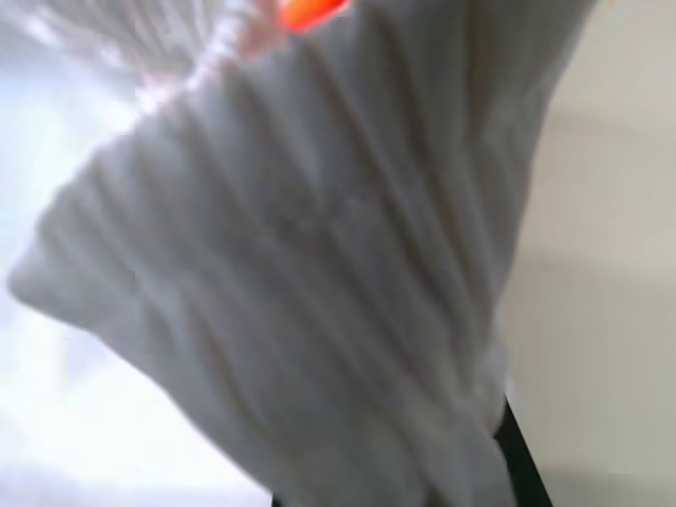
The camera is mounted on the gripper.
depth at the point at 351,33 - 113 mm
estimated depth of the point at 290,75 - 117 mm
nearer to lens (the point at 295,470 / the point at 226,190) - The point at 295,470
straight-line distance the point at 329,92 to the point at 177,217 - 55 mm
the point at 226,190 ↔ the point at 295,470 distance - 76 mm
